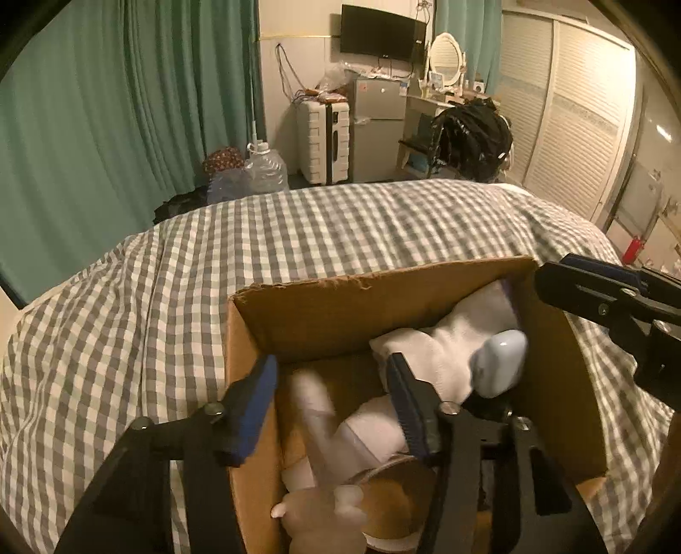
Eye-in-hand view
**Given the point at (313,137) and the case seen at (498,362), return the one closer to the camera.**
case seen at (498,362)

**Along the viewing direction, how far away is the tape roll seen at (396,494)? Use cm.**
15

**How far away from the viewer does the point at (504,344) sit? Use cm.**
15

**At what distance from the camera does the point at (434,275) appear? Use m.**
0.15

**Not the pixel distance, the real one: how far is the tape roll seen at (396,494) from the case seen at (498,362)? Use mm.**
126

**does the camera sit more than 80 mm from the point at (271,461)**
Yes.

